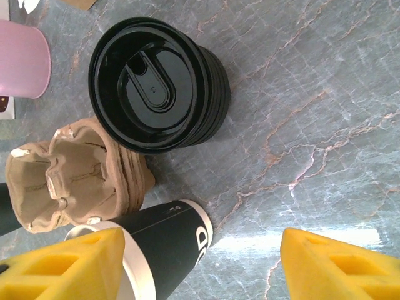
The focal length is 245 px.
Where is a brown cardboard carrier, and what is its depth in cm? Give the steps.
Position in the image: (68, 174)
Opposite edges: (61, 128), (92, 218)
Size in the image = √((92 − 61)² + (218 − 128)²) = 95 px
Physical size ≈ 9.4 cm
Distance from the camera = focal length × physical size / size in the image = 245 × 9.4 / 95 = 24.2 cm
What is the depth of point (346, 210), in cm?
18.5
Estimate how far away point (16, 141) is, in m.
0.43
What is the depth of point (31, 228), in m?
0.30
